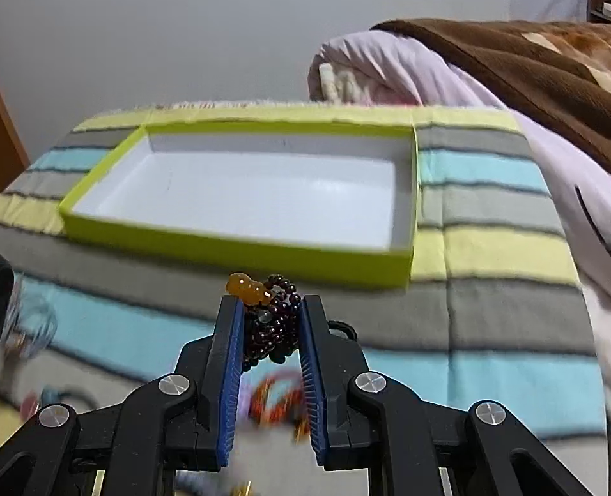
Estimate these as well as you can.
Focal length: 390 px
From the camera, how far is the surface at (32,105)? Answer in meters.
It's roughly 1.077m from the lens.

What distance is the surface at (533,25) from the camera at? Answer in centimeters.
The surface at (533,25) sits about 67.9cm away.

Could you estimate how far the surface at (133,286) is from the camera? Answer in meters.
The surface at (133,286) sits about 0.259m away.

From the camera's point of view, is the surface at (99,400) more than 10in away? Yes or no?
no

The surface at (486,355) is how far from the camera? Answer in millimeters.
Depth: 196mm.

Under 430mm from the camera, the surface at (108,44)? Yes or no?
no

